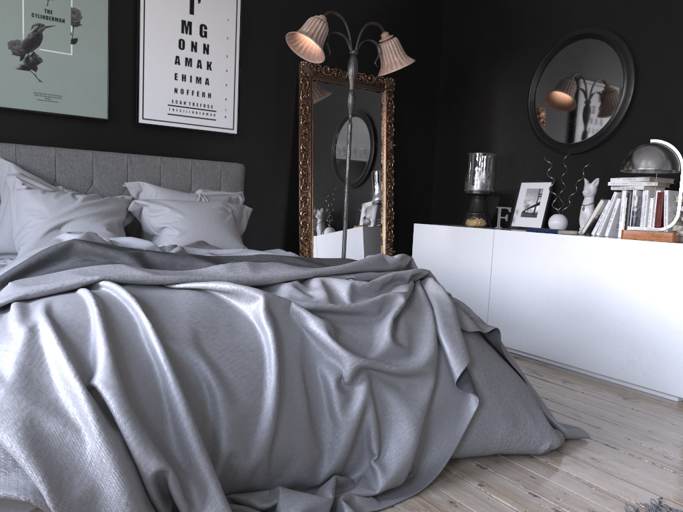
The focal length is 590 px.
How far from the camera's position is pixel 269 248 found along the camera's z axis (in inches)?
197

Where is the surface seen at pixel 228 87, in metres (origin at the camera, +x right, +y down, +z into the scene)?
(-0.88, -1.40, 4.61)

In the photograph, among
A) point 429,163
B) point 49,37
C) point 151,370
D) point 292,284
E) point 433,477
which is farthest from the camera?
point 429,163

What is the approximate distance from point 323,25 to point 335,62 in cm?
95

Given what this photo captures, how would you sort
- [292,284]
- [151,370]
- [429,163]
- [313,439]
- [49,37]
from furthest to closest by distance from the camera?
[429,163], [49,37], [292,284], [313,439], [151,370]

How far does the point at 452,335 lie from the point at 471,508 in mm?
653

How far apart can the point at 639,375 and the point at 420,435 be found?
194 cm

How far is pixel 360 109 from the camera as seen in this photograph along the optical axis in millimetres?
5273

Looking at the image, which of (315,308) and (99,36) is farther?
(99,36)

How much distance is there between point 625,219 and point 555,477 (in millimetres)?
2140

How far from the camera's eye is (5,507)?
1.47 m

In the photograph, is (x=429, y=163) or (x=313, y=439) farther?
(x=429, y=163)

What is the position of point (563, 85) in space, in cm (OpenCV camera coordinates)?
(171, -141, 457)

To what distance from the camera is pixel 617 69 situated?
13.7 ft

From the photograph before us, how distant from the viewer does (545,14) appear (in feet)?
15.5

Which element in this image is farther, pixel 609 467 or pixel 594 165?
pixel 594 165

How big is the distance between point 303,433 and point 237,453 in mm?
246

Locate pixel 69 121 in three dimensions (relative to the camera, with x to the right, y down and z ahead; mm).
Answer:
(-1875, -1009, 4080)

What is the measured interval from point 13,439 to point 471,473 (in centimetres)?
158

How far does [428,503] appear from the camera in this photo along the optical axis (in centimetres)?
203

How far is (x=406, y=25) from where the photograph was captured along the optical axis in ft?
18.1

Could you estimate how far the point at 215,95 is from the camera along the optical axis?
179 inches

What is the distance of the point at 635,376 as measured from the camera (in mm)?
3450
